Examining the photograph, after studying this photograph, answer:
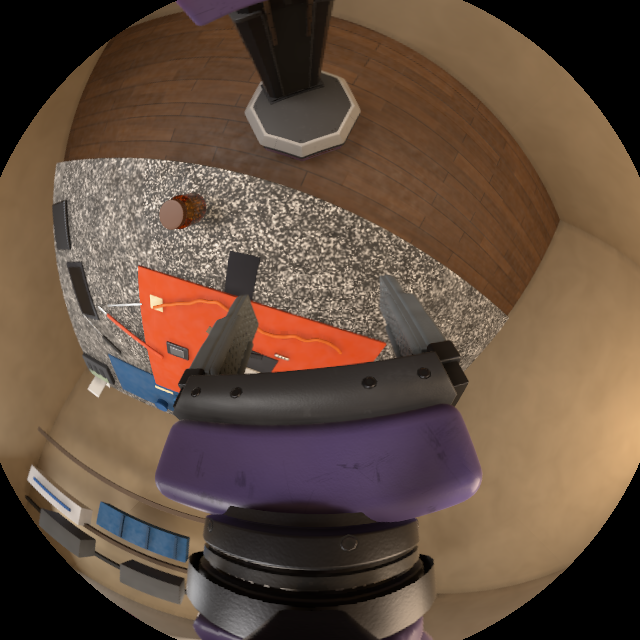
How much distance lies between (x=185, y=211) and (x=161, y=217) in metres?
0.06

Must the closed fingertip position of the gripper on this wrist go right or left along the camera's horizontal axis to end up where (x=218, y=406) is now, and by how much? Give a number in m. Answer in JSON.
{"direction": "left", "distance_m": 0.029}

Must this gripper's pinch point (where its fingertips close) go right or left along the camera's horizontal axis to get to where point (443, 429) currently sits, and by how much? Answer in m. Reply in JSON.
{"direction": "right", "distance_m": 0.035}

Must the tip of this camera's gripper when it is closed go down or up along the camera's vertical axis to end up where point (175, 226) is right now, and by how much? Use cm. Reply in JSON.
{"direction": "up", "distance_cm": 17.0}

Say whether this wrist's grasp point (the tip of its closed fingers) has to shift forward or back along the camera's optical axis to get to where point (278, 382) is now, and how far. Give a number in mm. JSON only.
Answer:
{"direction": "back", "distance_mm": 87}

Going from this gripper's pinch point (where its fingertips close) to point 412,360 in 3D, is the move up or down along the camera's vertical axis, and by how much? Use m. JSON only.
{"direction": "down", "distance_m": 0.027}

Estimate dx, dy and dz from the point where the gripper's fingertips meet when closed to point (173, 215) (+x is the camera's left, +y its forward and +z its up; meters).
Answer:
(0.281, 0.153, 0.189)

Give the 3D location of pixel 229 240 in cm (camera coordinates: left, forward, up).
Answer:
(21.4, 44.4, 18.8)

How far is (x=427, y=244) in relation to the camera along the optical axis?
1212 mm

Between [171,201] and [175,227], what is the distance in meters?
0.06

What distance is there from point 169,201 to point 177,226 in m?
0.06

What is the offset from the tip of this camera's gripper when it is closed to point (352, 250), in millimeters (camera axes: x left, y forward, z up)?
(-81, 328, 152)

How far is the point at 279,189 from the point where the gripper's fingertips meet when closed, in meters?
0.36

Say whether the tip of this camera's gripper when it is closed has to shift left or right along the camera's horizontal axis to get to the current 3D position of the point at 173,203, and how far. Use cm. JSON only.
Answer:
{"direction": "left", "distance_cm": 27.6}

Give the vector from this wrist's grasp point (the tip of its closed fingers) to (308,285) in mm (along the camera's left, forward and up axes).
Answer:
(25, 376, 73)

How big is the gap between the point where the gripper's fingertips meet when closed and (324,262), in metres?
0.36

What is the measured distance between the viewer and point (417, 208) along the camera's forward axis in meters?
1.07

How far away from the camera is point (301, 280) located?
0.52 meters

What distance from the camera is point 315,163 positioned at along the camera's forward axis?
918 mm

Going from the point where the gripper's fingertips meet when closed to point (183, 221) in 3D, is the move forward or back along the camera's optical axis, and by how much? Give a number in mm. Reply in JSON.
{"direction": "forward", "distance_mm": 171}
